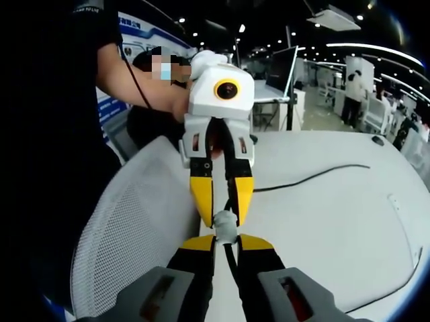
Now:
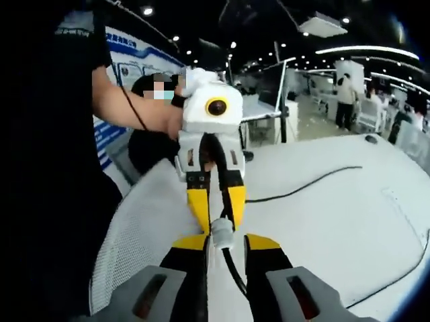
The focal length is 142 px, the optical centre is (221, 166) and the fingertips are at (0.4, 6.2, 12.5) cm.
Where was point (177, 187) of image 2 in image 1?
[174, 167]
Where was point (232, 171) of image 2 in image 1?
[240, 160]
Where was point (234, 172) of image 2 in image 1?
[242, 161]
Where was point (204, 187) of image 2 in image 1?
[209, 175]
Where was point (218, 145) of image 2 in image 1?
[226, 131]
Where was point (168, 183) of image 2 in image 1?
[164, 162]
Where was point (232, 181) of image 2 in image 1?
[239, 171]
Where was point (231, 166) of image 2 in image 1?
[239, 154]
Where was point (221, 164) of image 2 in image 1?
[228, 152]
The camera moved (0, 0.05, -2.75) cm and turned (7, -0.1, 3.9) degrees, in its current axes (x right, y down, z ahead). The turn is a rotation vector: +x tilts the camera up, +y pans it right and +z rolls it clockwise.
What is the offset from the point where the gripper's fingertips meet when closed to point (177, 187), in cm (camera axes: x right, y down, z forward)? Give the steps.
Match in image 1: (174, 167)
Lens distortion: small
With the camera's turn undone = (174, 167) rotated by (-7, 0.1, -3.9) degrees = (175, 188)
Shift in x = 175 - 177 = -2 px, too small to triangulate
Depth ~ 35.1 cm
Right of the camera ~ -11.3 cm
Down from the camera ~ 5.4 cm
From the fingertips = (right, down, depth) - fingertips = (-11.3, 5.4, 35.1) - (0.4, 6.2, 12.5) = (-11.7, -0.8, 22.6) cm
Between the fingers? no
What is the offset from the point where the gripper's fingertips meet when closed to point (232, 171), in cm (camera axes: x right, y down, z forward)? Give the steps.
Match in image 1: (240, 160)
Lens distortion: small
With the camera's turn undone = (240, 160) rotated by (-7, 0.1, -3.9) degrees = (240, 176)
Shift in x = 240 - 232 = 8 px, too small to triangulate
Depth ~ 16.3 cm
Right of the camera = (x - centre x) * depth / focal length = (232 - 221) * 16.3 / 142 = 1.3 cm
Down from the camera = (y - centre y) * depth / focal length = (171 - 166) * 16.3 / 142 = 0.6 cm
From the fingertips = (right, down, depth) - fingertips = (1.3, 0.6, 16.3) - (0.4, 6.2, 12.5) = (0.9, -5.6, 3.8) cm
Between the fingers? no
